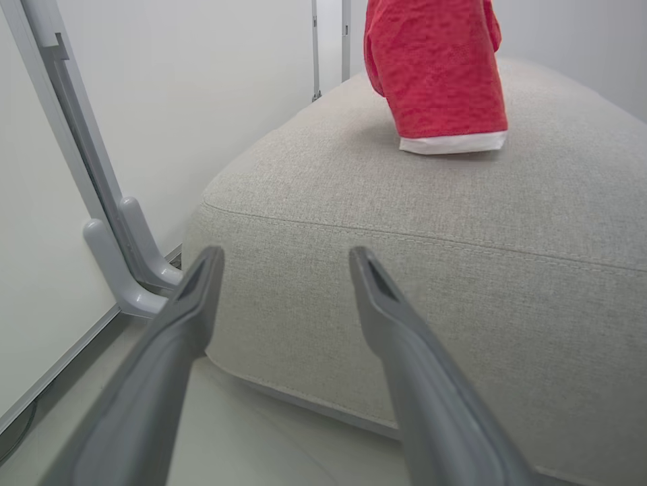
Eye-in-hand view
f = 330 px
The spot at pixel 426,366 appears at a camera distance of 7 centimetres.
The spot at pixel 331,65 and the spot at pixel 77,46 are 115 centimetres apart.
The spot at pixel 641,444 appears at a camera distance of 26 centimetres.
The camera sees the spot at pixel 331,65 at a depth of 140 centimetres.
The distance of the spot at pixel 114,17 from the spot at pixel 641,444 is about 81 centimetres.
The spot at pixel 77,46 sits 43 centimetres from the camera.
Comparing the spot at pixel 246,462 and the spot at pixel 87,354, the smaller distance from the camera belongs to the spot at pixel 246,462.
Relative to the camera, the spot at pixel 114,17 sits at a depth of 48 centimetres.
